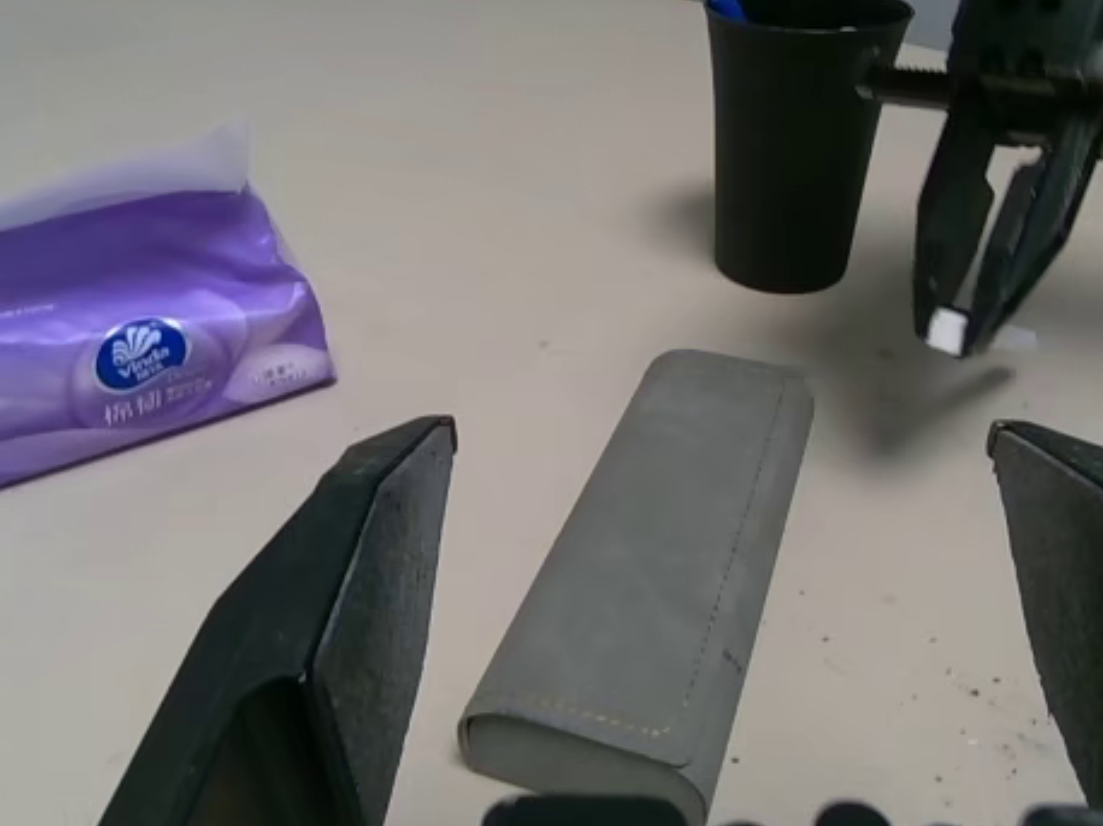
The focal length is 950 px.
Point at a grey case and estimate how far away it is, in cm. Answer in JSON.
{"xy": [612, 682], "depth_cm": 21.3}
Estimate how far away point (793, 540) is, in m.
0.284
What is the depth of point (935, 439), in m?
0.323
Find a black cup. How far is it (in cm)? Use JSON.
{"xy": [788, 39], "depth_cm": 34.1}
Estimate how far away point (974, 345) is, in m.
0.270
